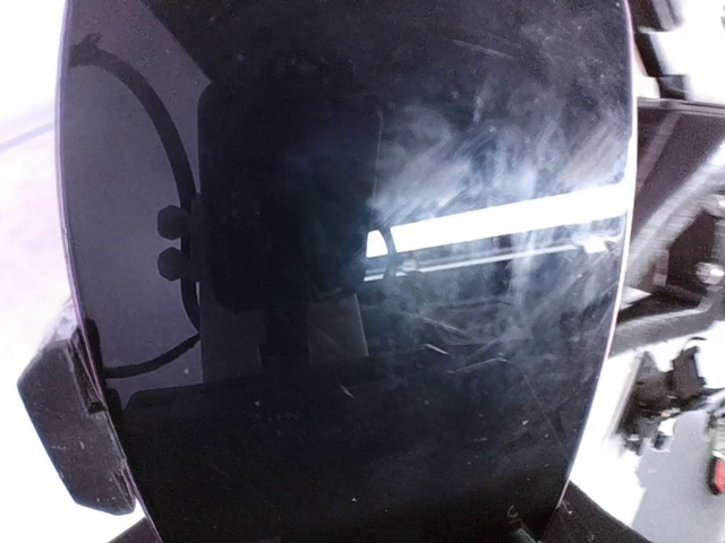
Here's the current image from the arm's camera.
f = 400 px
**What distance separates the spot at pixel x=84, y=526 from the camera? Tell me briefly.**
Approximately 8.1 in.

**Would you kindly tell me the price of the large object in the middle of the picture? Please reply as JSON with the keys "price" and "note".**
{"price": null, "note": "The price can't be told from the photo."}

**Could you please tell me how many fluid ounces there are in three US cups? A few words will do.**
24 US fluid ounces

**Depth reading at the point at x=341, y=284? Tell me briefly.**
Somewhere near 1.8 in.

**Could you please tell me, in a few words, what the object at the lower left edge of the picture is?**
A dark, angular, block-like part

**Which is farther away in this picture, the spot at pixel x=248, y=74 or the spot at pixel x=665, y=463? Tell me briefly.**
The spot at pixel x=665, y=463 is the more distant one.

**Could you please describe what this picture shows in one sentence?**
A glossy, smudged and scratched black panel fills most of the view, reflecting dark shapes and a bright strip of light, with blurry dark equipment on the right and an overexposed white background.

